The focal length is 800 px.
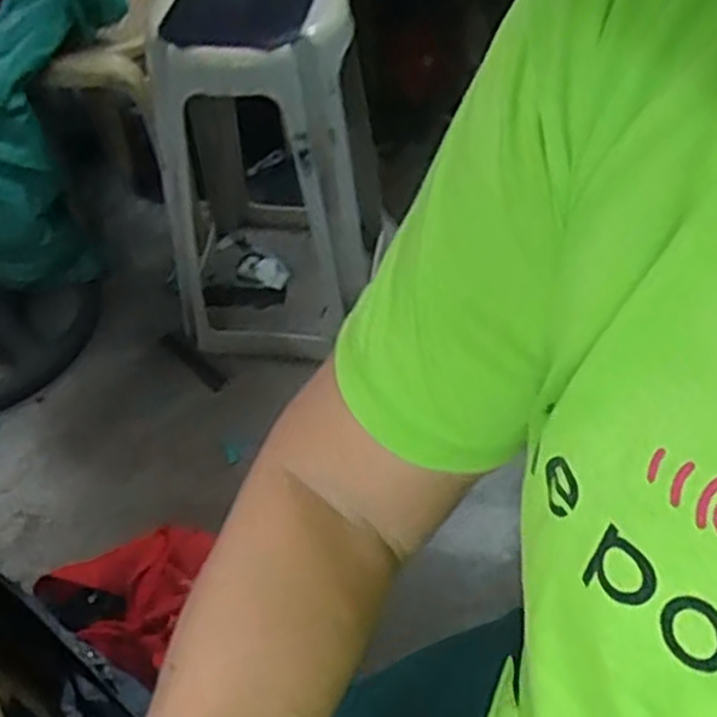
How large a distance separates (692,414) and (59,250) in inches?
57.35

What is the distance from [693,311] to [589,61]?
0.248 ft

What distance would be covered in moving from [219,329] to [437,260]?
1.15 meters

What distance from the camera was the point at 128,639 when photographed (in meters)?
0.90

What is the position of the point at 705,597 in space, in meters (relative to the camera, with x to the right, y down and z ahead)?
(0.092, 0.064, 0.215)

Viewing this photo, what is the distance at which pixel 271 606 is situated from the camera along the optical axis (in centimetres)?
31.9

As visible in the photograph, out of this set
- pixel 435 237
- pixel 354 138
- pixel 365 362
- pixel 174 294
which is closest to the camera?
pixel 435 237

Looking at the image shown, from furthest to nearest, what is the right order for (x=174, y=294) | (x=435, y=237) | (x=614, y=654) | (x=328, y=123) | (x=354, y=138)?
(x=174, y=294) → (x=354, y=138) → (x=328, y=123) → (x=435, y=237) → (x=614, y=654)

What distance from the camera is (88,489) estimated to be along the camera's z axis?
1309 mm

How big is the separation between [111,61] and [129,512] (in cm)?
72.6

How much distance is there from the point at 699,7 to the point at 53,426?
133.9 centimetres

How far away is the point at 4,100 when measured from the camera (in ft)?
3.93

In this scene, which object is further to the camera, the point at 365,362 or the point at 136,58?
the point at 136,58

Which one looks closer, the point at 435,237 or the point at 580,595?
the point at 580,595

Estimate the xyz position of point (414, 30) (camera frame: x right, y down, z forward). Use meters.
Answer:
(0.103, -0.618, 1.569)

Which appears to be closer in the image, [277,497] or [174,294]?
[277,497]

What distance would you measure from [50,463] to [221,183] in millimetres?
602

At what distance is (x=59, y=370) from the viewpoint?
57.36 inches

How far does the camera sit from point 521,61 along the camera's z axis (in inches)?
9.89

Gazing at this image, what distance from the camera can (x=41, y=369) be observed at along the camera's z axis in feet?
4.80

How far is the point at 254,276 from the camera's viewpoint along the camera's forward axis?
152.2cm

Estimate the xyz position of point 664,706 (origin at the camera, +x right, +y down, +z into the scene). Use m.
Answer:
(0.086, 0.098, 0.225)

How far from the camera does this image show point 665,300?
0.22 metres
